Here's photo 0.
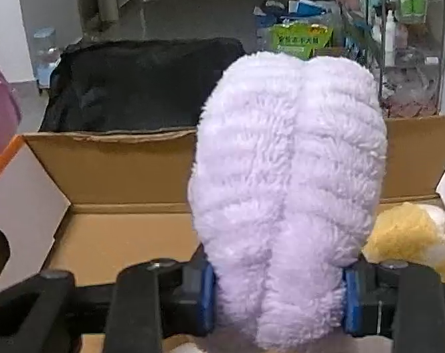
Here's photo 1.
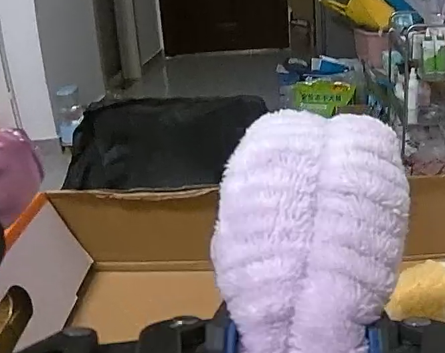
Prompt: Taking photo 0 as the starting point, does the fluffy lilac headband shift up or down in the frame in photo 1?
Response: down

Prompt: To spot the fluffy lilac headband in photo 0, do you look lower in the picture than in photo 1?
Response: no

